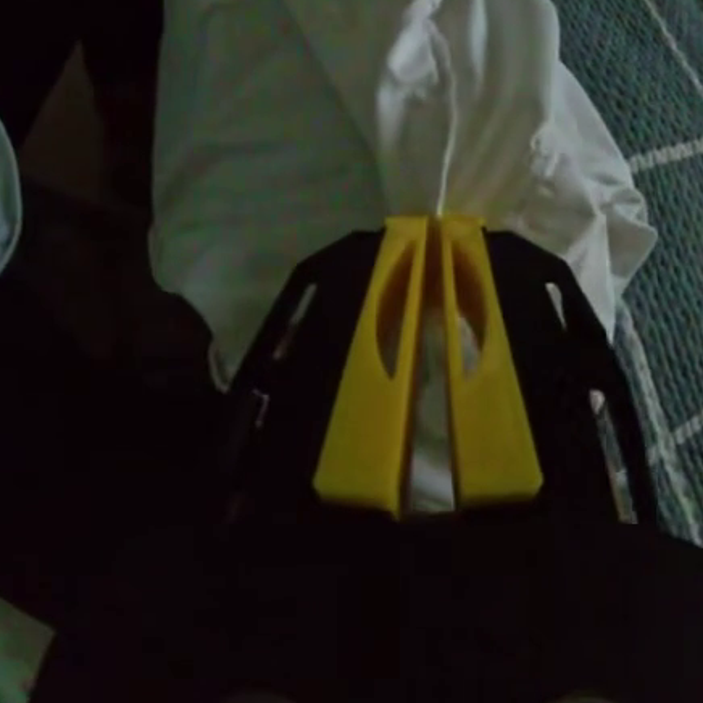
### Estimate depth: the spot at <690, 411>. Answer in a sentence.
I'd say 33.0cm.

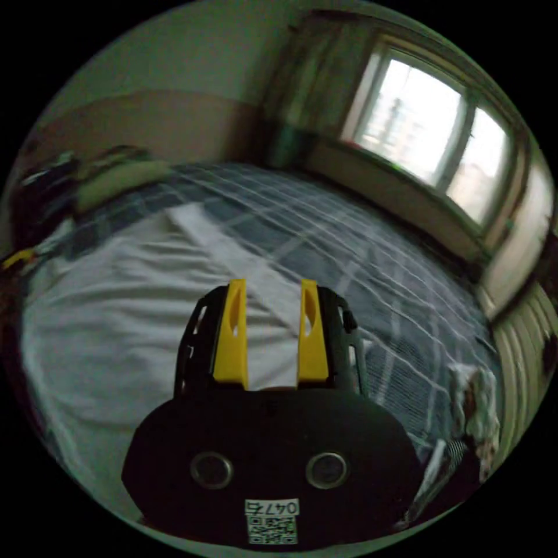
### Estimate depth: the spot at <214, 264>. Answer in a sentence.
I'd say 46.2cm.

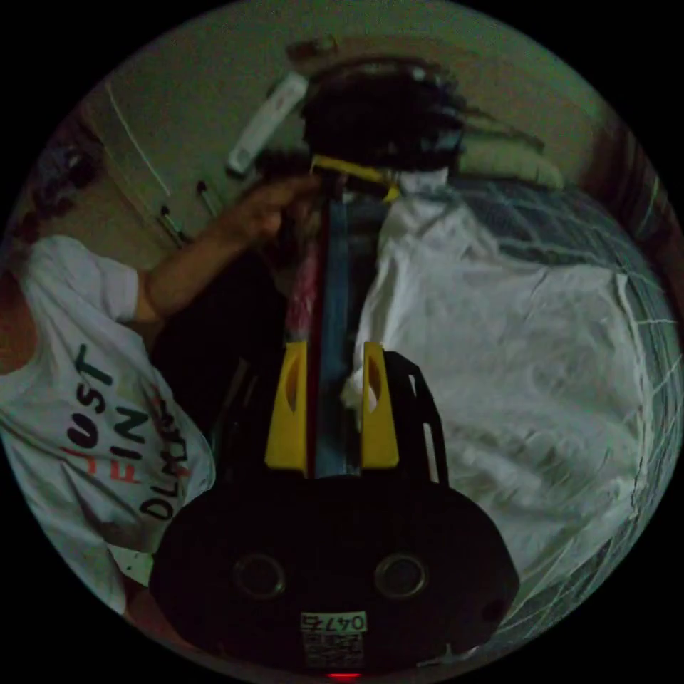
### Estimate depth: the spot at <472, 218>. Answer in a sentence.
I'd say 45.4cm.

